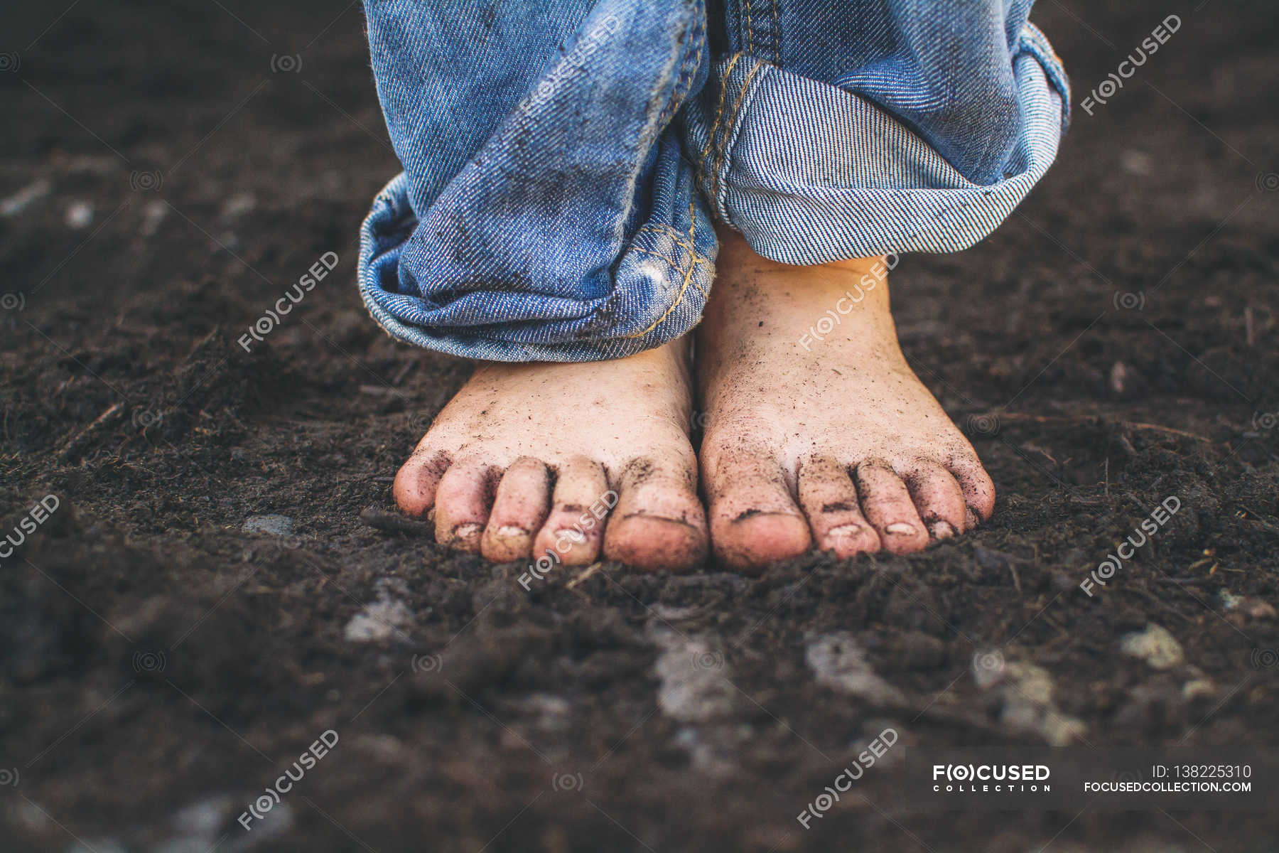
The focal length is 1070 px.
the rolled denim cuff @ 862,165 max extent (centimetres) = 9.0
